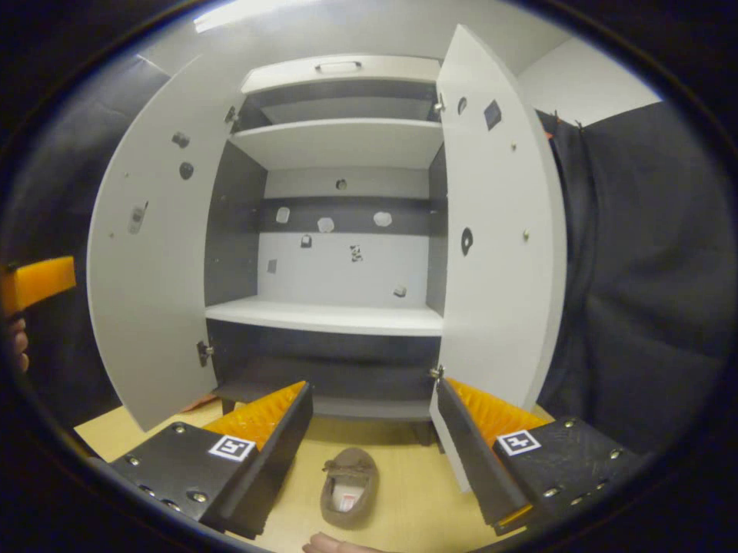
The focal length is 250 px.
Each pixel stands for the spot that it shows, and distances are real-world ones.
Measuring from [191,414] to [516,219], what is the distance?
76.7 centimetres

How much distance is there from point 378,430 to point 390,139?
2.497 ft

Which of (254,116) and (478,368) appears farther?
(254,116)

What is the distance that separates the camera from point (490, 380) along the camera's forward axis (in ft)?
0.690

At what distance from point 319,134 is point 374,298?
0.501 m

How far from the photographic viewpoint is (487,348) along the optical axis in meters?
0.231

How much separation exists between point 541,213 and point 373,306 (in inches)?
20.58

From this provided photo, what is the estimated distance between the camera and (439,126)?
406 mm

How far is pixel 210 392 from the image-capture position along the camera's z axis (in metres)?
0.380

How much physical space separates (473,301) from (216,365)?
51.5 cm

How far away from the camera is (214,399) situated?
49.6 cm

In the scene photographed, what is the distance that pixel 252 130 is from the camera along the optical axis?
1.390ft

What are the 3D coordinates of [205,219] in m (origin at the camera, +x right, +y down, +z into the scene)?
(-0.327, -0.132, 0.402)

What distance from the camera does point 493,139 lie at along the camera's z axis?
0.674ft

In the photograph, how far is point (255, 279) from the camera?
26.52 inches

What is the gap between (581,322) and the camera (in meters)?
0.725

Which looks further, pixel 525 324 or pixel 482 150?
pixel 482 150

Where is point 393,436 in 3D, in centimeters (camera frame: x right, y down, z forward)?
(5.5, 40.6, 43.9)

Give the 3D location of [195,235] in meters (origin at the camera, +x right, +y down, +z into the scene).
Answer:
(-0.329, -0.091, 0.376)

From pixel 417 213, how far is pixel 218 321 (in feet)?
1.940

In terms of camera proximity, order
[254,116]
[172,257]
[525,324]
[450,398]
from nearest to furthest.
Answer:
[450,398], [525,324], [172,257], [254,116]

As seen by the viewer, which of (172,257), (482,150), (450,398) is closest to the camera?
(450,398)

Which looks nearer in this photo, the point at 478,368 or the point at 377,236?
the point at 478,368
